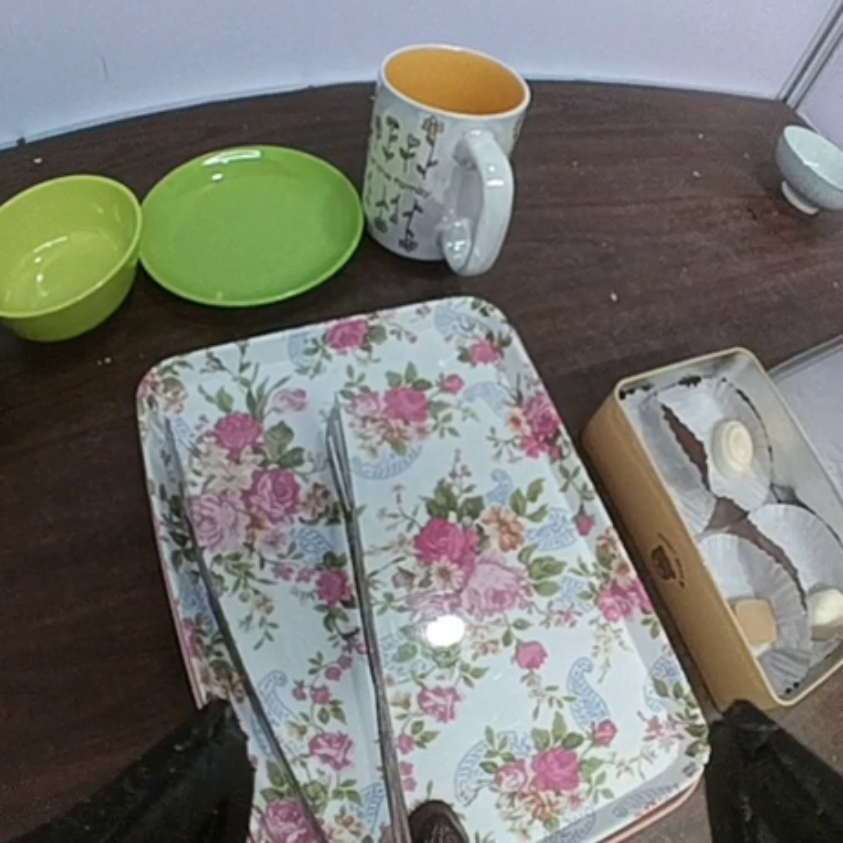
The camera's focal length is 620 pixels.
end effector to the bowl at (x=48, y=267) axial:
0.263 metres.
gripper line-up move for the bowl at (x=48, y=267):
Left 0.272 metres, up 0.044 metres.
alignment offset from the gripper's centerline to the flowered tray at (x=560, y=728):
Right 0.039 metres, down 0.155 metres.
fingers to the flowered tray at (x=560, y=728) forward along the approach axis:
0.119 metres.
